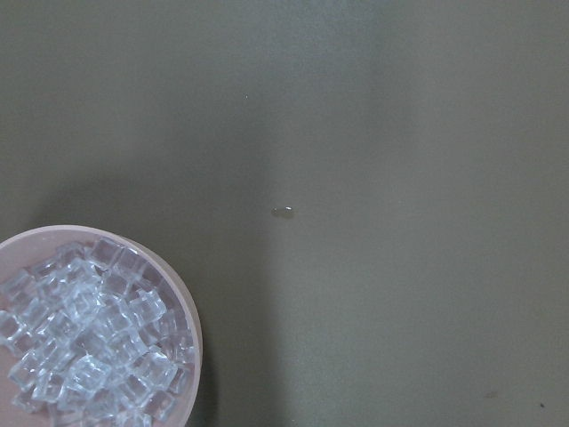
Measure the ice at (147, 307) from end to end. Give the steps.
Real size ≈ 2.7 cm
Edges: (139, 291), (154, 320)
Size in the image = sqrt((154 - 139)^2 + (320 - 291)^2) = 33 px
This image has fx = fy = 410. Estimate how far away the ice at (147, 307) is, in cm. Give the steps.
Distance from the camera = focal length * real size / size in the image = 410 * 2.7 / 33 = 33.5 cm
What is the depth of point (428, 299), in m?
0.383
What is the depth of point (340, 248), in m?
0.388
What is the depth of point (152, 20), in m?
0.396
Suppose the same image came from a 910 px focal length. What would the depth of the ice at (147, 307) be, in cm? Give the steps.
Distance from the camera = focal length * real size / size in the image = 910 * 2.7 / 33 = 74.5 cm
